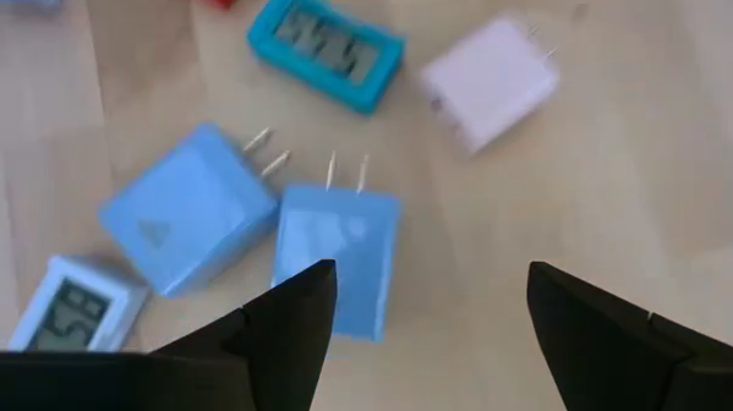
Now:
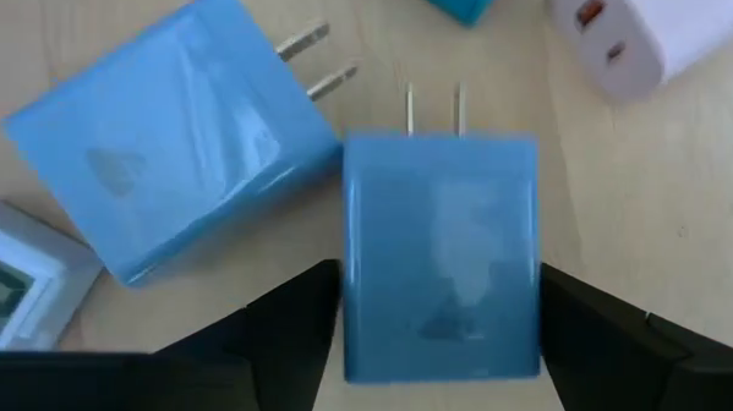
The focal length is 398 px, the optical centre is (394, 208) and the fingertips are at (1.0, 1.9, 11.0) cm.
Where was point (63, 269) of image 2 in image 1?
[128, 291]
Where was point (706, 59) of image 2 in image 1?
[519, 125]
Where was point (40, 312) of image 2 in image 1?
[117, 318]
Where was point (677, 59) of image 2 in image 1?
[485, 133]
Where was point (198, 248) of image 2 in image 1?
[204, 273]
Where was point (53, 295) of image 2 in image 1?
[123, 307]
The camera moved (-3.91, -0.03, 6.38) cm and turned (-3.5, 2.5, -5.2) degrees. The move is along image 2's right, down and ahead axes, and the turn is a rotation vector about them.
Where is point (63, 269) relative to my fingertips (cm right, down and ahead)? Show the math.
In image 1: (128, 291)
Lens distortion: small
Corrected for the turn = (128, 291) rotated by (3.5, -2.5, 5.2) degrees = (99, 242)
Shift in x = 99 - 63 = 36 px
Pixels from centre = 99 - 394 = -295 px
Depth = (focal length * move right - pixels from centre * move ahead) / shift = (398 * (-3.91) - (-295) * 6.38) / 36 = (-1556.18 - (-1882.1)) / 36 = 325.92 / 36 = 9.1 cm
Right of the camera = (x - centre x) * depth / focal length = (63 - 394) * 9.1 / 398 = -7.6 cm
Down from the camera = (y - centre y) * depth / focal length = (269 - 208) * 9.1 / 398 = 1.4 cm
From the fingertips = (right, down, depth) - fingertips = (-7.6, 1.4, 9.1) - (1.0, 1.9, 11.0) = (-8.6, -0.5, -1.9) cm
Is that point where the fingertips would close? no
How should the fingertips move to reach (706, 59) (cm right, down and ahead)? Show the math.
In image 1: (519, 125)
Lens distortion: small
Corrected for the turn = (519, 125) rotated by (3.5, -2.5, 5.2) degrees = (510, 112)
Shift in x = 510 - 706 = -196 px
Pixels from centre = 510 - 394 = 116 px
Depth = (focal length * move right - pixels from centre * move ahead) / shift = (398 * (-3.91) - 116 * 6.38) / (-196) = (-1556.18 - 740.08) / (-196) = -2296.26 / (-196) = 11.7 cm
Right of the camera ~ 9.3 cm
Down from the camera ~ -4.5 cm
From the fingertips = (right, down, depth) - fingertips = (9.3, -4.5, 11.7) - (1.0, 1.9, 11.0) = (8.3, -6.4, 0.7) cm
Is that point where the fingertips would close? no
